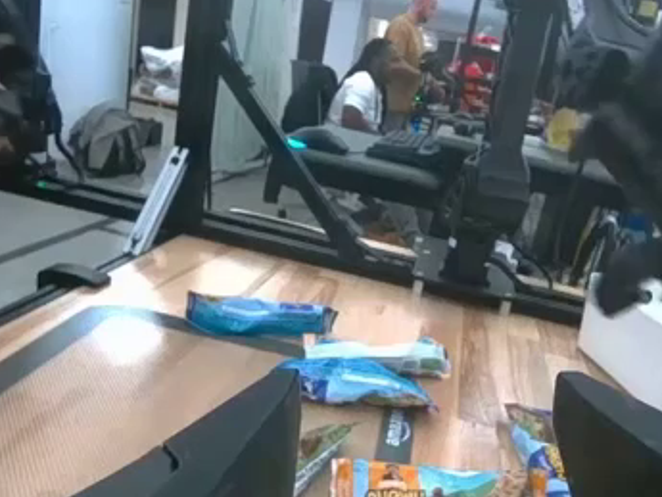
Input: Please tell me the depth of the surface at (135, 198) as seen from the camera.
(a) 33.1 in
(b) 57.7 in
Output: (a) 33.1 in
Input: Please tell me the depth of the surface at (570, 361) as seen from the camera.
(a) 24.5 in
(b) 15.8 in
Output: (a) 24.5 in
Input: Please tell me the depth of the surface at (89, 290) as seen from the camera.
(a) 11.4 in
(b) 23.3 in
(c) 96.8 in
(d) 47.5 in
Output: (b) 23.3 in
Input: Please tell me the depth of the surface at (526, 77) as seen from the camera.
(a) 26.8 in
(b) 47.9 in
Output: (a) 26.8 in
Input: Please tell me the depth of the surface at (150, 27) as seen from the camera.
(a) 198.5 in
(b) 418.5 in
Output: (a) 198.5 in
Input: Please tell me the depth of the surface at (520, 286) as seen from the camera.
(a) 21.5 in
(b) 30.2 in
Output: (b) 30.2 in
